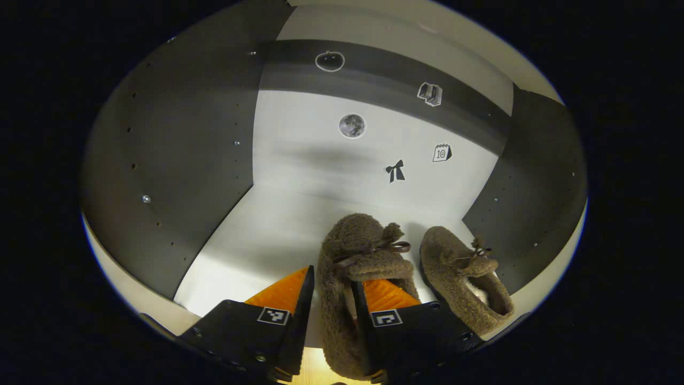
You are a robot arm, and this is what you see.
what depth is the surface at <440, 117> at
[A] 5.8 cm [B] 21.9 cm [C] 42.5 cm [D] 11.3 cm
B
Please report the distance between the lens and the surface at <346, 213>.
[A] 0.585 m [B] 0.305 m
B
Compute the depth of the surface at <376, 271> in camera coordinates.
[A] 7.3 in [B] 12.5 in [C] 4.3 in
C
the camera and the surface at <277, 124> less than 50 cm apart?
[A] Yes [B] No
A
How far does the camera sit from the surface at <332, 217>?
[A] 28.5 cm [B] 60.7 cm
A
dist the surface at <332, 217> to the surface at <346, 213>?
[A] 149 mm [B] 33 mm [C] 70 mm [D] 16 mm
B
